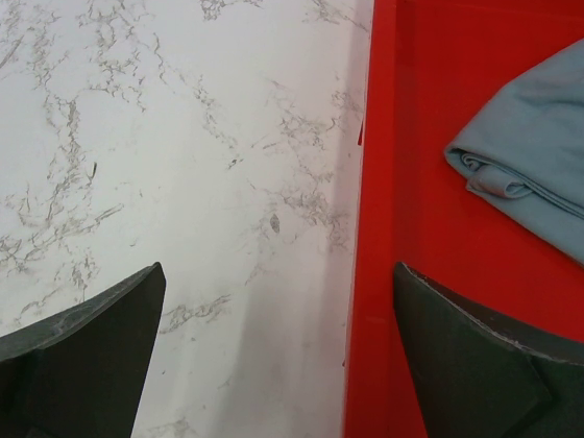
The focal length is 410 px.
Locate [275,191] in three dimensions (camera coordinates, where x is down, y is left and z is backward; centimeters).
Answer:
(-1.8, 1.0, -26.2)

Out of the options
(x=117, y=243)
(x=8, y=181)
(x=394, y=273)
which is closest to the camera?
(x=394, y=273)

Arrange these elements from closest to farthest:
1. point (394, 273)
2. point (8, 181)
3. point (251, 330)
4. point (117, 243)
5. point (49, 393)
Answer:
point (49, 393)
point (394, 273)
point (251, 330)
point (117, 243)
point (8, 181)

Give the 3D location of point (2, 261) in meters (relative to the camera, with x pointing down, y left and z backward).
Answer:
(0.024, 0.166, -0.227)

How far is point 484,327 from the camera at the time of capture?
0.291ft

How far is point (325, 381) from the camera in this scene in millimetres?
202

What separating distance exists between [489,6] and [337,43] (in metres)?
0.155

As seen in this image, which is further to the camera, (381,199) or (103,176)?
(103,176)

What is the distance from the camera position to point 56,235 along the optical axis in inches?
9.35

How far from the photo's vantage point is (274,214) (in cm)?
25.3

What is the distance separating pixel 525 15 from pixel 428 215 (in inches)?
10.16

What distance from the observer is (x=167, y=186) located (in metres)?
0.260

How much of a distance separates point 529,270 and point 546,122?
0.334ft

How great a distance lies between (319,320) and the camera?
8.58 inches

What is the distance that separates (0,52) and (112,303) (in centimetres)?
33.4

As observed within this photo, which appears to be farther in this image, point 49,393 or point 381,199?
point 381,199

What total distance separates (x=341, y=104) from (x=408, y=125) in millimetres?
52

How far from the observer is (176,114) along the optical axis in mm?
296

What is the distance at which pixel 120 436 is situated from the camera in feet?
0.355

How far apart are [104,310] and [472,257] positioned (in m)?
0.209

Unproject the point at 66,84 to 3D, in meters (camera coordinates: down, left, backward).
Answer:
(-0.104, 0.175, -0.309)

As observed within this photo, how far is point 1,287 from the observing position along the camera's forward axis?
21.8 centimetres

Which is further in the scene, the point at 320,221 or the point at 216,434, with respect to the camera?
the point at 320,221
